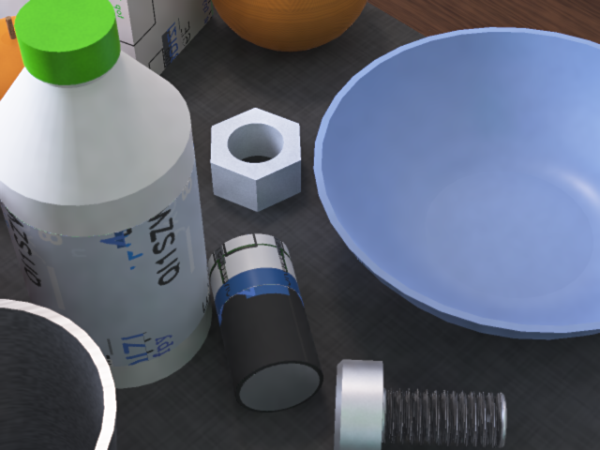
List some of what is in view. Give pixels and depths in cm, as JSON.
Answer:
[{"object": "battery", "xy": [263, 324], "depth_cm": 40.3}, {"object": "bowl", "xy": [474, 178], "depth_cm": 49.0}]

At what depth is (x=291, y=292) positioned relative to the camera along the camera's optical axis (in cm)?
41.9

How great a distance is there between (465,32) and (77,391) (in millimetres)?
247

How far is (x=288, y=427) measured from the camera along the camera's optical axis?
0.413 metres

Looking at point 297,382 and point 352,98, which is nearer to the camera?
point 297,382

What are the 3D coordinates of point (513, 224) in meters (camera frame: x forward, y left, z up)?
(0.472, -0.090, 0.000)

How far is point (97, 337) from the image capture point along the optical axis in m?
0.399

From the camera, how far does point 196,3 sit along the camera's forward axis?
0.549 m

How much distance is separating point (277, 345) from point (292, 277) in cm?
3.8

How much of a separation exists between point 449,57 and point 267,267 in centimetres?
13.8

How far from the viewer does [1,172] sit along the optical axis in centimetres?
35.3

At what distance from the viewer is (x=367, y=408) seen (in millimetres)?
376

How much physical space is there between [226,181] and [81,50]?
0.525ft

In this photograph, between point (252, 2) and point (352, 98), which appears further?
point (252, 2)

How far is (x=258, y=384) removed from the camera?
400 millimetres

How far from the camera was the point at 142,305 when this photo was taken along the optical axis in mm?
390

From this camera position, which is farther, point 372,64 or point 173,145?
point 372,64

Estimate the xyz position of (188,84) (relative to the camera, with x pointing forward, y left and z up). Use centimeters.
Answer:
(53.7, 5.4, 6.8)
